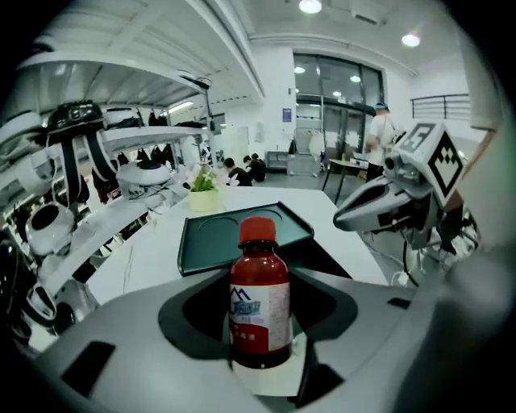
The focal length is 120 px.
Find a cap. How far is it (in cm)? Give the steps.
Position in the image: (255, 228)
Edge pixels: (241, 230), (274, 228)
Size in pixels = sqrt((274 - 241)^2 + (230 - 228)^2) = 33 px
Actual size: about 2.6 cm
Distance from the camera = focal length * actual size / size in pixels = 120 * 2.6 / 33 = 9.5 cm
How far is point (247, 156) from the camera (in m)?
3.55
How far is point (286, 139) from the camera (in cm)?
381.0
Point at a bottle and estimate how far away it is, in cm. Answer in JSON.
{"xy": [251, 297], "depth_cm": 7.0}
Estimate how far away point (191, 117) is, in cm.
378.6
